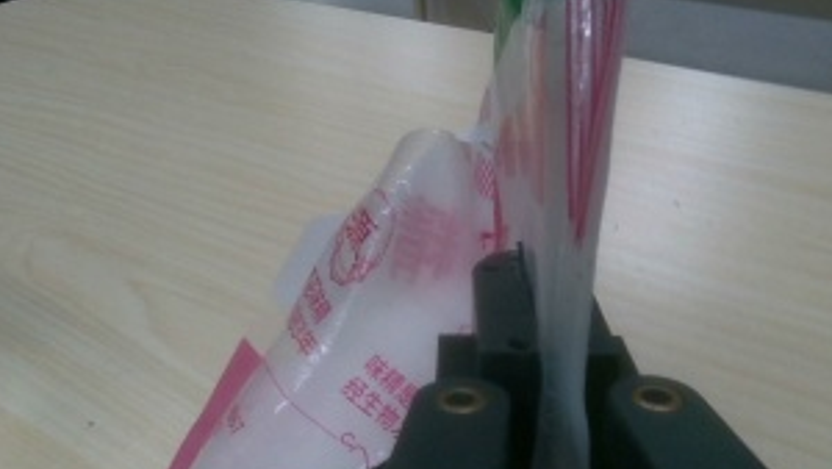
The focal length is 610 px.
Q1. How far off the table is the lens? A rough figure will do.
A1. The camera is at 19 centimeters.

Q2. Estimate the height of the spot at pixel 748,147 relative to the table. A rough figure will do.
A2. It's 0 centimeters up.

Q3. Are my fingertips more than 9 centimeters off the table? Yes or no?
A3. Yes.

